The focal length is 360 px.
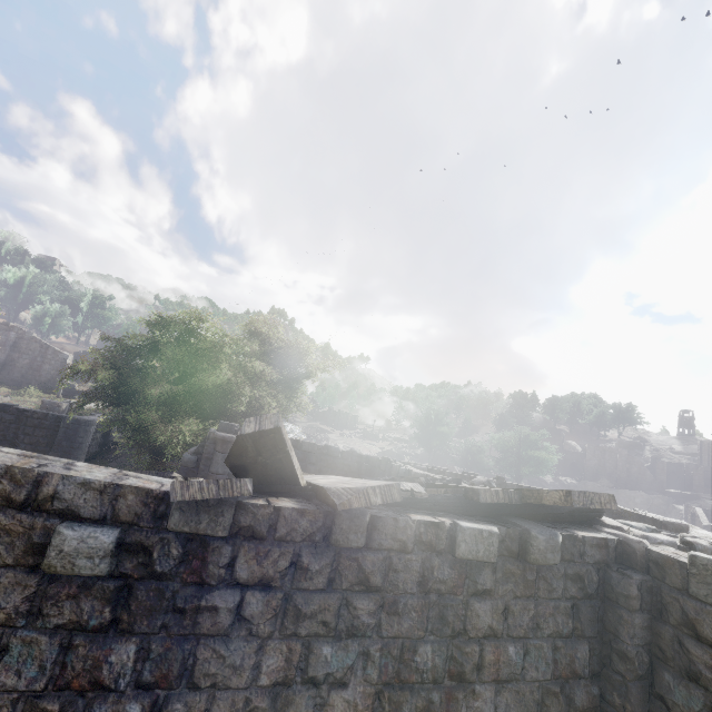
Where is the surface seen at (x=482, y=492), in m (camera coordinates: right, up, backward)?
(1.62, -1.75, -4.57)

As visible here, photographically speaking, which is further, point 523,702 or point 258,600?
point 523,702

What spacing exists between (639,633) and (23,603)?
6.29 m

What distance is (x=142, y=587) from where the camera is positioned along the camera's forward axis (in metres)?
3.09

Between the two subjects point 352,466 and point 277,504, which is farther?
point 352,466

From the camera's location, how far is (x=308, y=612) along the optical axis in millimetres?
3479

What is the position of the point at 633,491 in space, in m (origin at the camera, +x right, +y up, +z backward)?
(45.20, -22.01, -57.97)

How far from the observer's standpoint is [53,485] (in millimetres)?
2982

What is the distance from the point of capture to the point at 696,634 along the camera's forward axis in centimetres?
390

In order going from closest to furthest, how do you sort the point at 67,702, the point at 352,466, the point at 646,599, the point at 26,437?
1. the point at 67,702
2. the point at 646,599
3. the point at 352,466
4. the point at 26,437

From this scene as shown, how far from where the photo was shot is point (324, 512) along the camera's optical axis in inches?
145

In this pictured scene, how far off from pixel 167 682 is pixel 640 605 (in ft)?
17.0

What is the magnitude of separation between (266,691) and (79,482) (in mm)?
2537

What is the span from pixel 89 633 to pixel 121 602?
292mm

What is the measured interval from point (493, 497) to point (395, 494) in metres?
1.84

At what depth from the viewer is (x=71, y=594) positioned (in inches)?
115

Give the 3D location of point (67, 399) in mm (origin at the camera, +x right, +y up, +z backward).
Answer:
(-26609, -4050, -32812)

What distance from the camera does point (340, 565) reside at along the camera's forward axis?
3633 millimetres

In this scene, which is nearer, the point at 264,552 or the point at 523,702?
the point at 264,552

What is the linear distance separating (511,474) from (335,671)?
6512 cm

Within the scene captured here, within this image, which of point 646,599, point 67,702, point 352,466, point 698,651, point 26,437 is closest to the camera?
point 67,702

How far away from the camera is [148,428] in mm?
13391

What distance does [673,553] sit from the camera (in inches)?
177
